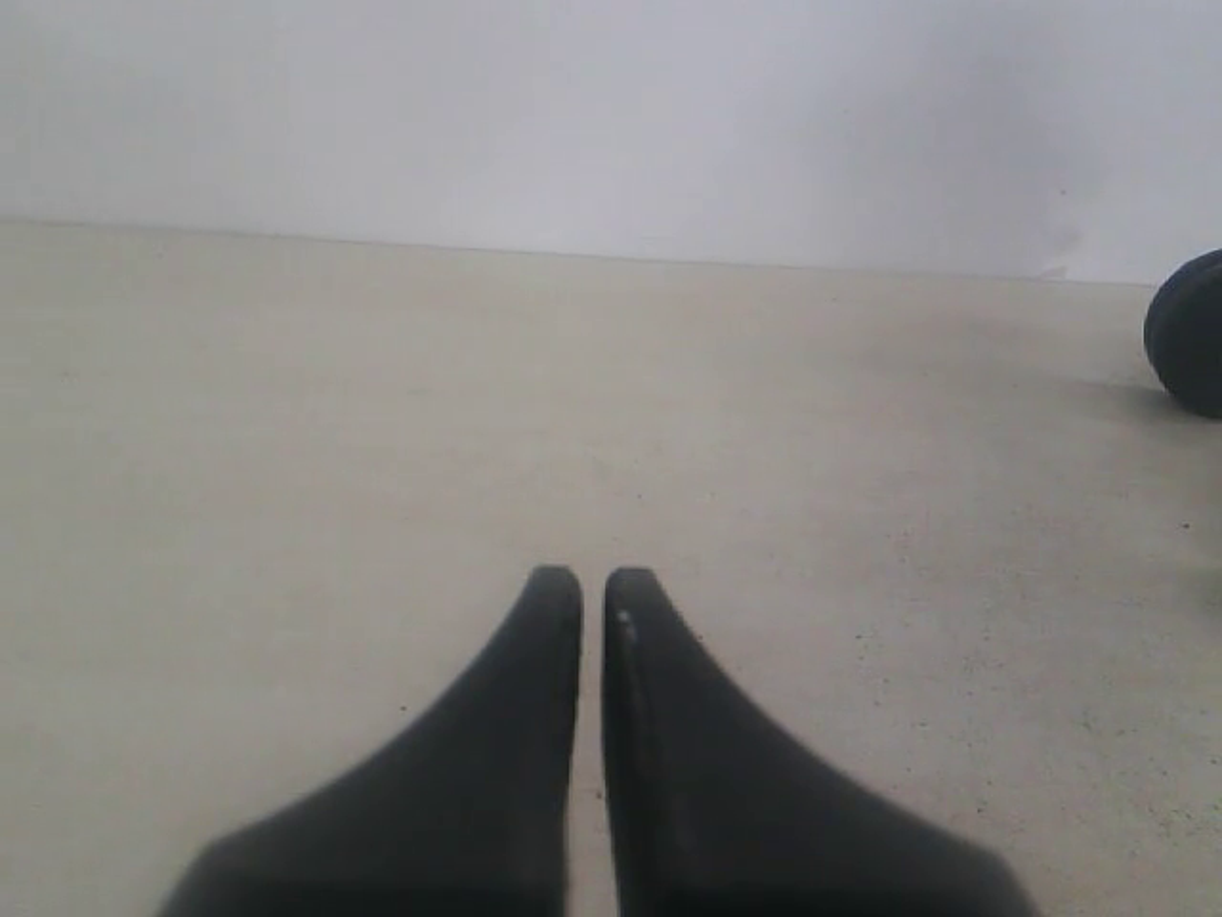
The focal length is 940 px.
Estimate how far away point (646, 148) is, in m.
0.576
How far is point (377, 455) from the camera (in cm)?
41.1
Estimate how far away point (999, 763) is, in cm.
29.4
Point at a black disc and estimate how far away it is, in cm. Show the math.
Position in the image: (1196, 331)
Edges: (1182, 266), (1182, 407)
Size in the image = 407 - 266 = 141 px
Physical size ≈ 6.9 cm
Distance from the camera = focal length · physical size / size in the image = 940 · 6.9 / 141 = 46.0 cm
